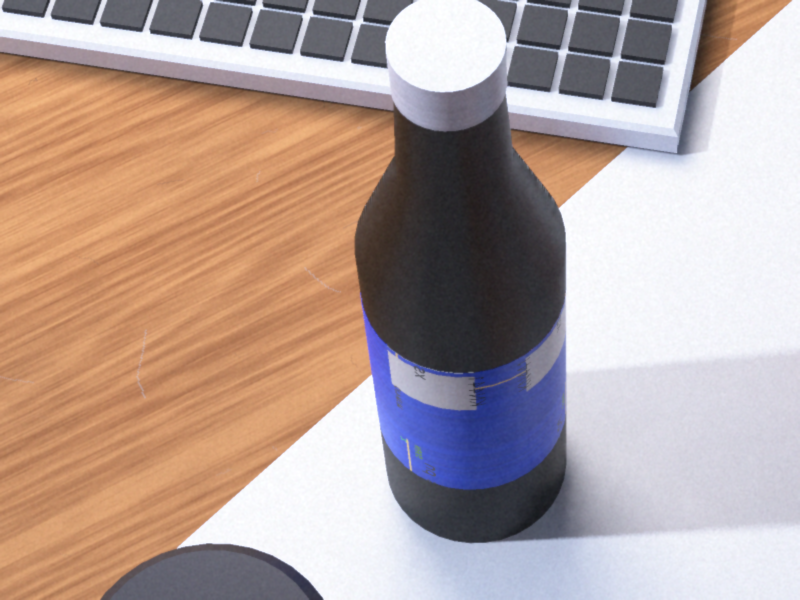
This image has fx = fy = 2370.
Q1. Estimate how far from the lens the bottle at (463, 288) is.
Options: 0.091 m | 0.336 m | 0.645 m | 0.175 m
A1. 0.645 m

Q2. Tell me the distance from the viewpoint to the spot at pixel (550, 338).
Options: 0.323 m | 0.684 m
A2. 0.684 m

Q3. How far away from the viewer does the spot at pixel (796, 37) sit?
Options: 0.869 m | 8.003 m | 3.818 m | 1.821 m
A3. 0.869 m

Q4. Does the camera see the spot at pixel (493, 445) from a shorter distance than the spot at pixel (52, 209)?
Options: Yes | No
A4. Yes

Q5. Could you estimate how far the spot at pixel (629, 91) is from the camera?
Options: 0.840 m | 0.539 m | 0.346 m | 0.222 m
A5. 0.840 m

